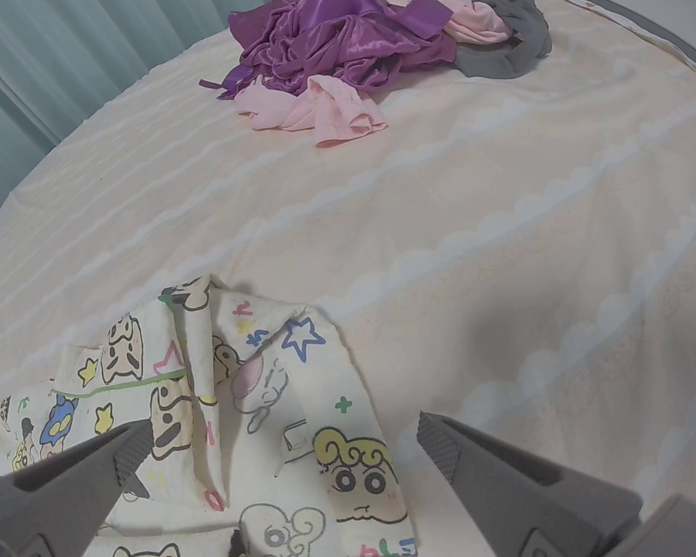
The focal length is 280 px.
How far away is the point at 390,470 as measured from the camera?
0.109 metres

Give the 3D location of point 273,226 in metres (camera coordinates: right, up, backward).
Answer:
(-0.050, 0.036, -0.190)

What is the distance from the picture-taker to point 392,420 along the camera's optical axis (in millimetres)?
121

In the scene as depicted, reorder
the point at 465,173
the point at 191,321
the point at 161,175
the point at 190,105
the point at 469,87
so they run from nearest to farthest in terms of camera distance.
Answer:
1. the point at 191,321
2. the point at 465,173
3. the point at 469,87
4. the point at 161,175
5. the point at 190,105

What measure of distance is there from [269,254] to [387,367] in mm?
101

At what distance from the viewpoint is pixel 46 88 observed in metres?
0.658

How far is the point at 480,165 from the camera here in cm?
18.4

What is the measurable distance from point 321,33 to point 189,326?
10.41 inches

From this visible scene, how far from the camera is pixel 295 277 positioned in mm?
167

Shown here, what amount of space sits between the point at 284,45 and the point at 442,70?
0.170 metres

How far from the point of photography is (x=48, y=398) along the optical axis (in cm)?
13.6

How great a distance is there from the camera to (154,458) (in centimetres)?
10.0

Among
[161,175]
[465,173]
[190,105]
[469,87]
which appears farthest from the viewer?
[190,105]

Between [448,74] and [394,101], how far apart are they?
0.077 m

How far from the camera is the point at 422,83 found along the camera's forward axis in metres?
0.248

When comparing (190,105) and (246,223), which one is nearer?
(246,223)

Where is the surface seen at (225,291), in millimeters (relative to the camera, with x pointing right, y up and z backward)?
(-70, -8, -154)

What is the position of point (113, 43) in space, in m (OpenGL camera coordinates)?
(-0.935, 1.059, -0.727)

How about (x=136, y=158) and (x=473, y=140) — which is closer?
(x=473, y=140)

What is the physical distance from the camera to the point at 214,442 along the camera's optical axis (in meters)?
0.112

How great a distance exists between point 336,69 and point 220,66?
15.52 inches

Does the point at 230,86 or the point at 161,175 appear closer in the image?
the point at 161,175

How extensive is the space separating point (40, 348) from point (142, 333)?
213 millimetres
